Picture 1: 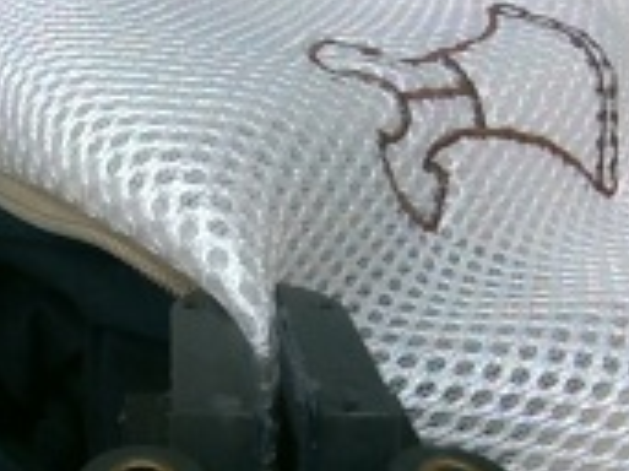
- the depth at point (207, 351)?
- 0.091 m
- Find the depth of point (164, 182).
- 0.122 m
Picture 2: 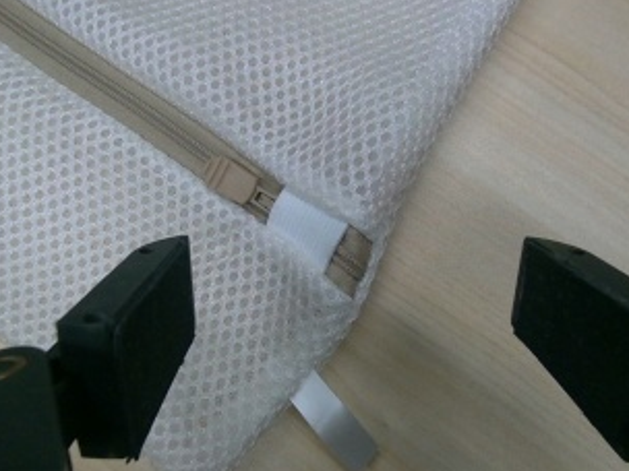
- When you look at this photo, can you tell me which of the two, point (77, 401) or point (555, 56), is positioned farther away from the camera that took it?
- Point (555, 56)
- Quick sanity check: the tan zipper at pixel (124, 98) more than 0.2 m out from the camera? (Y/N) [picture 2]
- N
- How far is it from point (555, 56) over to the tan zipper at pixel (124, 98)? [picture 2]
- 0.139 m
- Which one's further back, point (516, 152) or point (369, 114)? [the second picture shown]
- Point (516, 152)
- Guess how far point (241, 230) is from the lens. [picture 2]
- 0.121 m
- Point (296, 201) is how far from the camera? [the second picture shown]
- 0.118 m
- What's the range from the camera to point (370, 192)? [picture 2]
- 0.115 m
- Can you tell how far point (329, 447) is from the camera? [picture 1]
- 0.080 m
